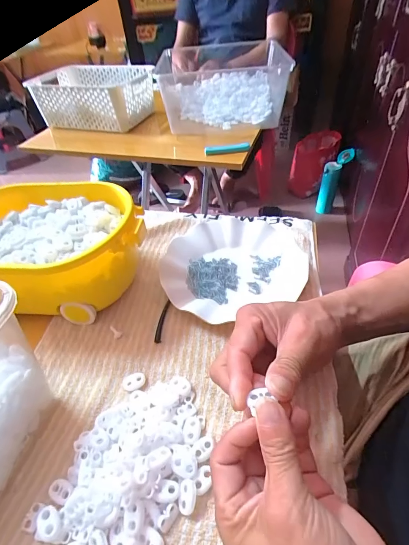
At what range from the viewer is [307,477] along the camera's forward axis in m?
0.217

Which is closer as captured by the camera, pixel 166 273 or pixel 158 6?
pixel 166 273

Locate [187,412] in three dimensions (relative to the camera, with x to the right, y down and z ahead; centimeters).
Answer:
(-1.6, 12.9, 28.8)

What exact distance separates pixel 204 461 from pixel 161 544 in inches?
2.39

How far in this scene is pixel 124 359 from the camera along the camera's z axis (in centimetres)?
33.2

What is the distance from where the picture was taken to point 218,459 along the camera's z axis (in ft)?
0.690

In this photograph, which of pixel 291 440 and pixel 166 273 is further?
pixel 166 273

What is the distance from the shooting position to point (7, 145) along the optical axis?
2000 mm

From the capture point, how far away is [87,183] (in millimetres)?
408

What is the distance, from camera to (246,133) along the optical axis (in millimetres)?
783

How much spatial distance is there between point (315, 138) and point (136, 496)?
1.509 m

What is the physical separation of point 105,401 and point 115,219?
21.4 cm

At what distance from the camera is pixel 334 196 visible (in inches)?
52.34

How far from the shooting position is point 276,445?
19.1cm

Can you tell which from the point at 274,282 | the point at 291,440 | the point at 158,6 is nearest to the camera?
the point at 291,440

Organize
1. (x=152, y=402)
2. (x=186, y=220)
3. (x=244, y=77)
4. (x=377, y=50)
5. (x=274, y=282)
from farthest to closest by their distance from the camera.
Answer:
(x=377, y=50) > (x=244, y=77) > (x=186, y=220) > (x=274, y=282) > (x=152, y=402)

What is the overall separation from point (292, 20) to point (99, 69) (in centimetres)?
77.0

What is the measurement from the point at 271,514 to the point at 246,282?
254mm

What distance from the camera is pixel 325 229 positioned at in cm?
136.5

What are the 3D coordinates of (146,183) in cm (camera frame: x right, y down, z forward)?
(-21.8, -33.2, 117.3)

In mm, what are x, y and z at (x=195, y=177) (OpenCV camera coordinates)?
(-36, -375, 1237)

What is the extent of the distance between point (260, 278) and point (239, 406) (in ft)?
0.691

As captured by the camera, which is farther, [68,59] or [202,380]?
[68,59]
